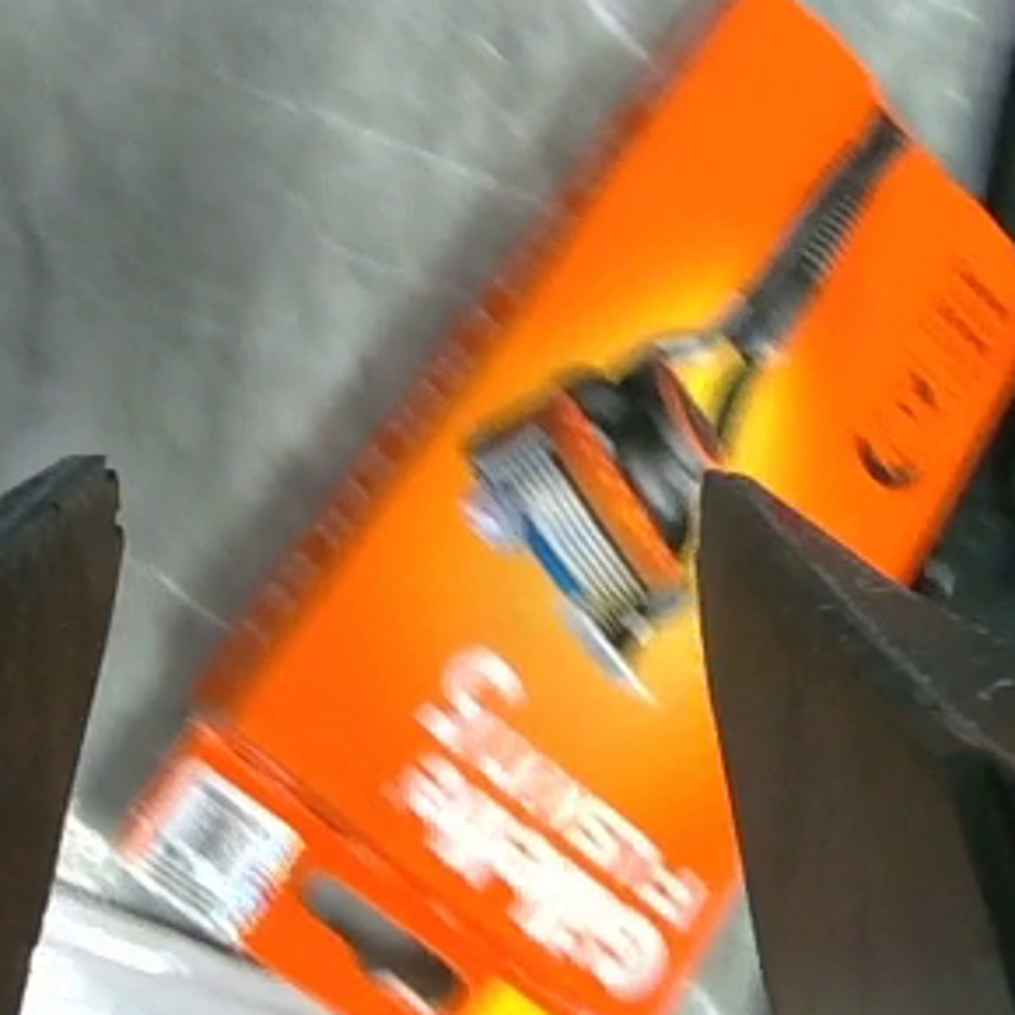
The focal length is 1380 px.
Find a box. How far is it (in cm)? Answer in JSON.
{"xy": [439, 796], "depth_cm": 22.5}
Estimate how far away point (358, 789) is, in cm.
21.8
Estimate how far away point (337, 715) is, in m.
0.217
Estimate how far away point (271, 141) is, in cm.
24.4
